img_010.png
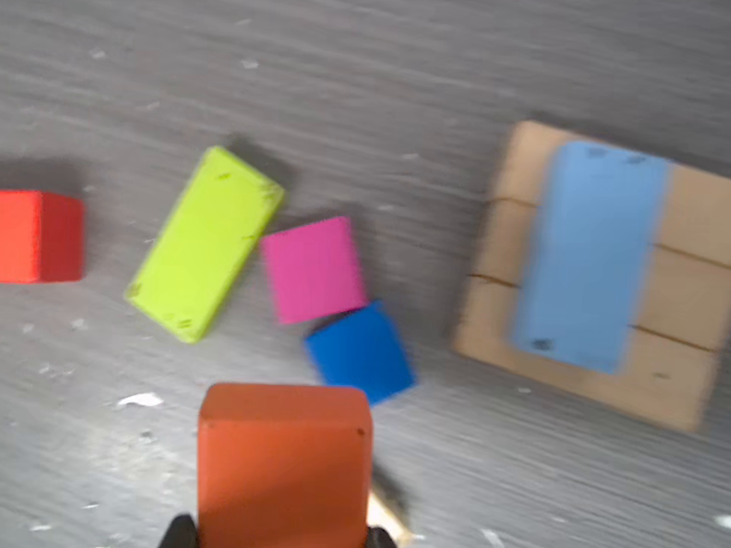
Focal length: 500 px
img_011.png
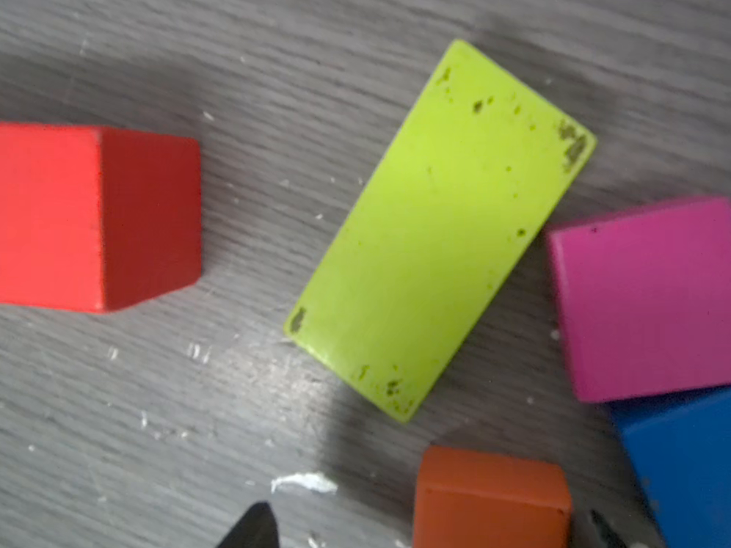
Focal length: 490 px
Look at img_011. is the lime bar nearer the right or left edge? right
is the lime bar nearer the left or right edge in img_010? left
